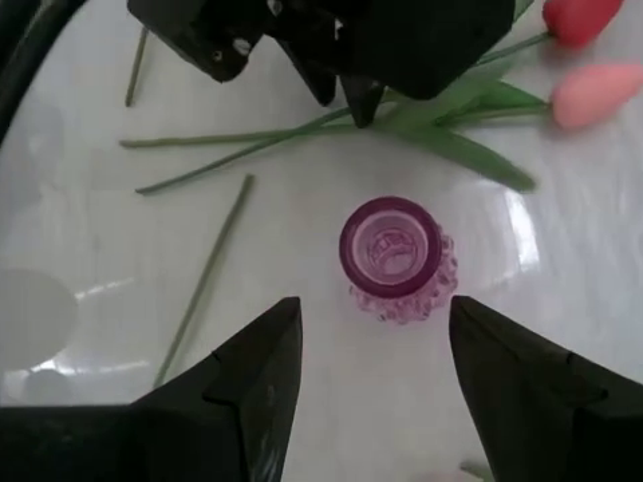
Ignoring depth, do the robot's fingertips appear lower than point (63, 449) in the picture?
nope

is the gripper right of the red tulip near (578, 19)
nope

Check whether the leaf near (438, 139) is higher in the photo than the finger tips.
yep

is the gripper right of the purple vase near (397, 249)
nope

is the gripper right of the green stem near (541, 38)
nope

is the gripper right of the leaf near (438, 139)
nope

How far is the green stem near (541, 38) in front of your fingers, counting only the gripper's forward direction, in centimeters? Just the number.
19.9

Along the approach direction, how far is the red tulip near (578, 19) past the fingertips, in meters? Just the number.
0.173

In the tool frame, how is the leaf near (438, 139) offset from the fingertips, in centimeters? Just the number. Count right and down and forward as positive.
[5.2, -2.1, 17.8]

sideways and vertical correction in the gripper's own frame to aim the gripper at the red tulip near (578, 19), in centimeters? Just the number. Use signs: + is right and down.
[12.4, -8.9]

